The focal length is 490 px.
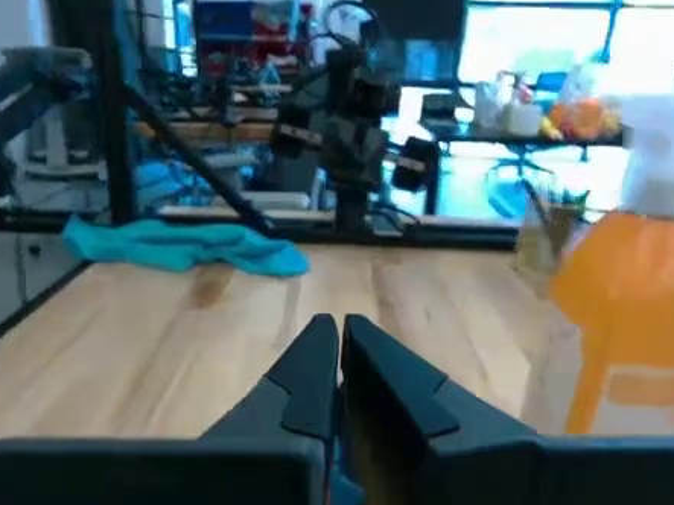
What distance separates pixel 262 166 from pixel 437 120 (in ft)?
3.46

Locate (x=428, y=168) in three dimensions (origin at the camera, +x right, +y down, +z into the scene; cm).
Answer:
(10.4, -9.7, 58.4)

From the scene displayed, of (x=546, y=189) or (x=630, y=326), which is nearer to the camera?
(x=630, y=326)

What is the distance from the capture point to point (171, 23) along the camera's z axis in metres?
3.16

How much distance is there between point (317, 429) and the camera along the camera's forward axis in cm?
6.1

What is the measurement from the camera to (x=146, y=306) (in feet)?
1.84

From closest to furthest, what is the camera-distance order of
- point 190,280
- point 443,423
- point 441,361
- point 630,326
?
point 443,423
point 630,326
point 441,361
point 190,280

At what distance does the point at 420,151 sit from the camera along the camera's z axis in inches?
22.89

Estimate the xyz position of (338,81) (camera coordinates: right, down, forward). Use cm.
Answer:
(0.1, -20.3, 59.6)

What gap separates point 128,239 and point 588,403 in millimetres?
623

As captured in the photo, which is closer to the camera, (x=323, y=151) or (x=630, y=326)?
(x=630, y=326)

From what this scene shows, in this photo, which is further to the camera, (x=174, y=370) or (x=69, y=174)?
(x=69, y=174)

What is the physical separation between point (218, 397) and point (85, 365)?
137 millimetres

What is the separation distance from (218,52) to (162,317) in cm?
317.5

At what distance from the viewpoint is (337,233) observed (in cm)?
77.6

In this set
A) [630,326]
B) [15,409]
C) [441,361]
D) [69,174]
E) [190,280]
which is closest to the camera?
[630,326]

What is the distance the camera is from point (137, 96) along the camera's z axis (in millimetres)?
712

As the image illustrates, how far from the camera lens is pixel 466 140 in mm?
2507

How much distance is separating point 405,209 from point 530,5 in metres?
3.34

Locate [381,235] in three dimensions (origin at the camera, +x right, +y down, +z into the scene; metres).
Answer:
(0.067, -0.027, 0.779)

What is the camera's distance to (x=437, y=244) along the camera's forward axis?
0.78 m

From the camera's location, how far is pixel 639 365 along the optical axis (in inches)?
10.46

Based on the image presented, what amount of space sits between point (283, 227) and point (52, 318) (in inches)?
14.07
